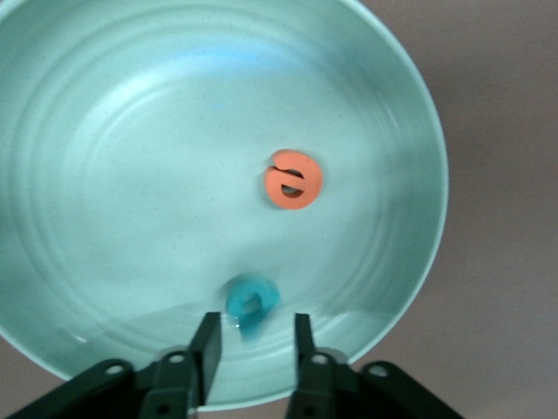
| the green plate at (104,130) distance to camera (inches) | 5.4 |
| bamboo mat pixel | Can't see any bamboo mat |
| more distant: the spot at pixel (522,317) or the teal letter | spot at pixel (522,317) |
